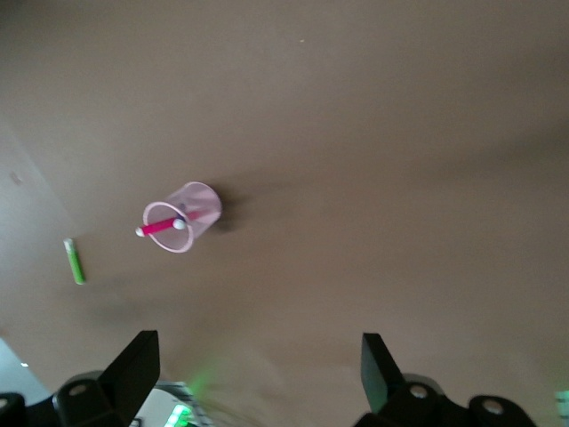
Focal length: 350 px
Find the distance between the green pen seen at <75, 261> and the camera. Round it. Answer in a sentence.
The green pen seen at <75, 261> is at a depth of 33 inches.
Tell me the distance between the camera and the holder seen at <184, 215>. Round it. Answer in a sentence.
The camera depth at the holder seen at <184, 215> is 21 inches.
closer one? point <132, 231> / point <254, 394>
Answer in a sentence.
Of point <132, 231> and point <254, 394>, the one in front from the camera's view is point <132, 231>.
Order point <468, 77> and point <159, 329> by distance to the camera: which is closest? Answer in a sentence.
Between point <468, 77> and point <159, 329>, the one closer to the camera is point <468, 77>.
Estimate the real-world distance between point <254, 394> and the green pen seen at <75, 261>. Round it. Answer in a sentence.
The estimated distance from the green pen seen at <75, 261> to point <254, 394> is 22 inches.
